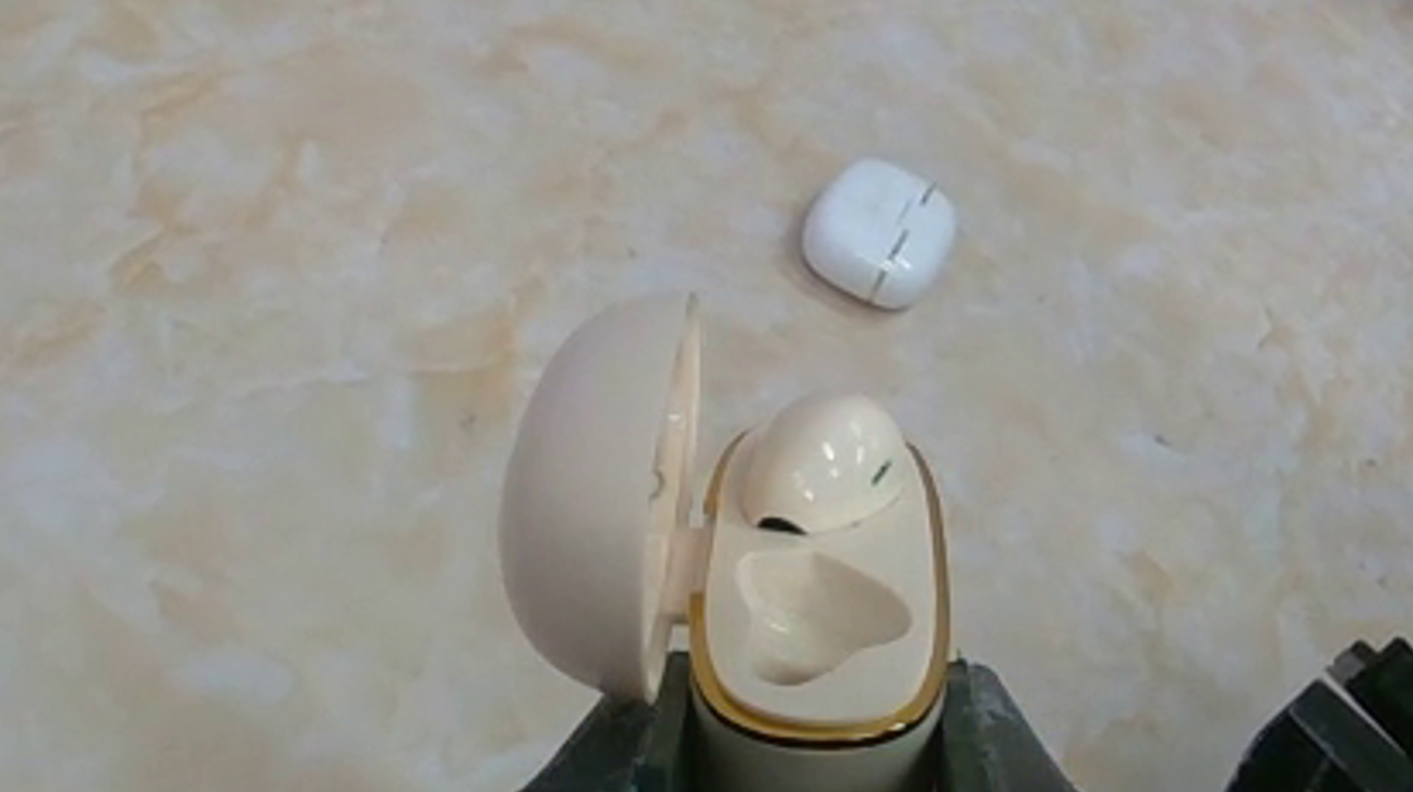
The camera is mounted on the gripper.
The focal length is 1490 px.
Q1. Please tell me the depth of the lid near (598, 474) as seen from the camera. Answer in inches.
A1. Roughly 4.7 in.

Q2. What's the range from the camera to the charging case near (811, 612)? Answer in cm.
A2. Its depth is about 12.4 cm.

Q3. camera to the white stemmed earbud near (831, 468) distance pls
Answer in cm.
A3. Somewhere near 12.7 cm.

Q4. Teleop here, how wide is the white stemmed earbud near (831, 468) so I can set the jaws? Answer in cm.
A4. Probably around 1.5 cm.

